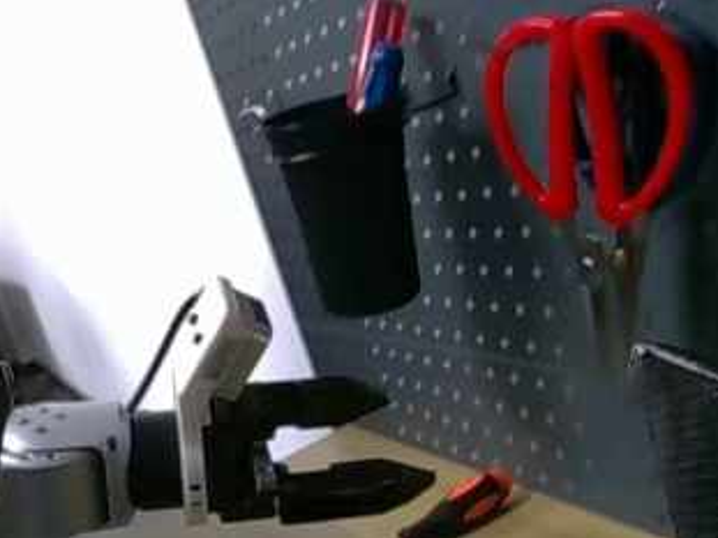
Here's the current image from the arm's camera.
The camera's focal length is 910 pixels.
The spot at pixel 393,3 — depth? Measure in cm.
About 49.4 cm.
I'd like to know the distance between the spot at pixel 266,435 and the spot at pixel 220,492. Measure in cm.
About 3.6 cm.
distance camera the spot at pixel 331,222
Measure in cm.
About 50.7 cm.
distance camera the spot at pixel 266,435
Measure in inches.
About 17.3 in.
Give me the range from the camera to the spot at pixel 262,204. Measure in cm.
About 79.1 cm.
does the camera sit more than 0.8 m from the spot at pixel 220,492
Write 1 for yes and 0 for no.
0
